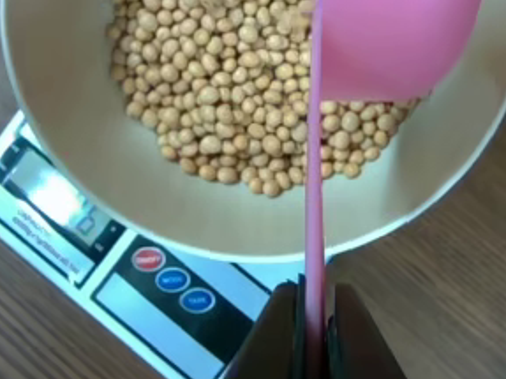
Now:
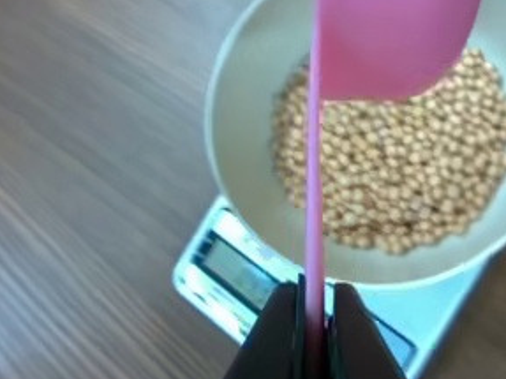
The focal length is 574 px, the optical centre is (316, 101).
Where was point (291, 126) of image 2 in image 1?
[141, 8]
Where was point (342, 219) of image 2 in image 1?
[200, 144]
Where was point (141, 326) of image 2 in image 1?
out of view
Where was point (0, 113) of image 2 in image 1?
out of view
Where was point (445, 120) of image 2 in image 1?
hidden
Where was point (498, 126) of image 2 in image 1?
hidden
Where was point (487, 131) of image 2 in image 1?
hidden
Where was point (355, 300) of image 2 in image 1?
on the gripper
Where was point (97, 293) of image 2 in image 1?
out of view
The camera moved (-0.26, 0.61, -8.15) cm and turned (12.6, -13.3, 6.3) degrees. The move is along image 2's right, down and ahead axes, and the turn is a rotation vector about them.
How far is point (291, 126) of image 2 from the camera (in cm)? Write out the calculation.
In image 1: (141, 8)
Lens distortion: small
With the camera's turn undone = (141, 8) rotated by (-12.6, 13.3, -6.3) degrees = (279, 148)
Parallax in y = 148 - 126 = 22 px
Pixels from centre = 148 - 101 = 47 px
Depth = (focal length · move down - pixels from centre · move ahead) / parallax = (574 · 0.61 - 47 · (-8.15)) / 22 = (350.14 - (-383.05)) / 22 = 733.19 / 22 = 33.3 cm
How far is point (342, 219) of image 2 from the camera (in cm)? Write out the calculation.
In image 1: (200, 144)
Lens distortion: small
With the camera's turn undone = (200, 144) rotated by (-12.6, 13.3, -6.3) degrees = (346, 279)
Parallax in y = 279 - 219 = 60 px
Pixels from centre = 279 - 101 = 178 px
Depth = (focal length · move down - pixels from centre · move ahead) / parallax = (574 · 0.61 - 178 · (-8.15)) / 60 = (350.14 - (-1450.7)) / 60 = 1800.84 / 60 = 30.0 cm
